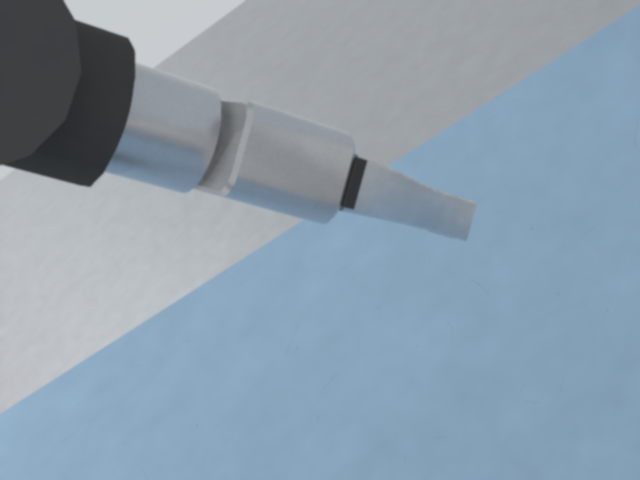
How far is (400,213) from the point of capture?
51.6 cm

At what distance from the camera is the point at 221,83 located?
13.058ft

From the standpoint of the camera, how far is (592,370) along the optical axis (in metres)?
0.577

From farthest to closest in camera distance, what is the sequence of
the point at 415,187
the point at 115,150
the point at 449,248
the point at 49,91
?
the point at 449,248, the point at 415,187, the point at 115,150, the point at 49,91

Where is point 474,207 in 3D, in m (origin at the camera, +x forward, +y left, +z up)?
(0.552, -0.076, 0.016)

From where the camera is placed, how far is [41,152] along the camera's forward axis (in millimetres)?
439

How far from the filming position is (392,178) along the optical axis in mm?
505

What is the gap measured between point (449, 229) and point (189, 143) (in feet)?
0.482

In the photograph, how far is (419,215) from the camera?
0.532m

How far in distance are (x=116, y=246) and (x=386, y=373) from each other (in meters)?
2.776

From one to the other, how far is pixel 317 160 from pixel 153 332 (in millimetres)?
530

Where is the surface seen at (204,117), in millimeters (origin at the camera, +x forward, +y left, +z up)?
(469, 49, 51)

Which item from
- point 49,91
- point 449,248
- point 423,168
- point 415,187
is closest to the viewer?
point 49,91

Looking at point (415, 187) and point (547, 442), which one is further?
point (547, 442)

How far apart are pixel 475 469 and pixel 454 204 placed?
5.54 inches

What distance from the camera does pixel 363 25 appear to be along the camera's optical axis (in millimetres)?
3451

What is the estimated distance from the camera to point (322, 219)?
483 mm

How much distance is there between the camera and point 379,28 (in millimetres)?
3336

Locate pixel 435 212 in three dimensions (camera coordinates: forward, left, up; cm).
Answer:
(54.0, -5.6, 1.3)

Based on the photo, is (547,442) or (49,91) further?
(547,442)

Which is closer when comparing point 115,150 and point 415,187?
point 115,150

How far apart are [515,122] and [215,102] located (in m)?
0.405

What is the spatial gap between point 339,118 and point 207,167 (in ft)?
8.356
